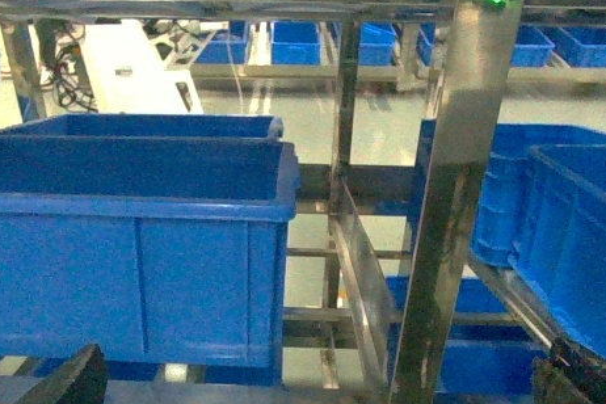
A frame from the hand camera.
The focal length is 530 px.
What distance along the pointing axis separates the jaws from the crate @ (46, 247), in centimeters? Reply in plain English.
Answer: In the gripper's forward direction, the gap from the tips to the crate @ (46, 247) measures 32.9 cm.
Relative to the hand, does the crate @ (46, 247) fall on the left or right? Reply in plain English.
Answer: The side of the gripper that the crate @ (46, 247) is on is the left.
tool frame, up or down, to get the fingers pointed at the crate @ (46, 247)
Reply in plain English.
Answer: For pointing at the crate @ (46, 247), the required vertical shift in the gripper's own frame is down.
